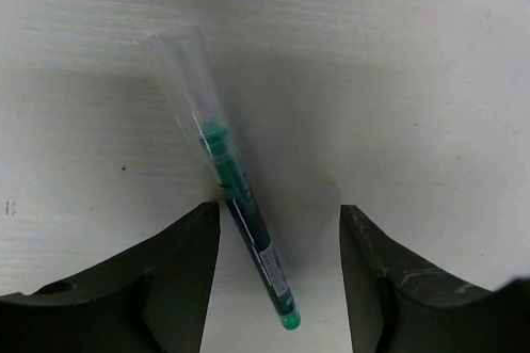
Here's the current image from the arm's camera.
Operator: Is the green highlighter near (178,52) sitting left or right of the fingertips?
Robot: Left
Operator: Please report the distance between the lens and the green highlighter near (178,52). Round it.
Robot: 0.11m
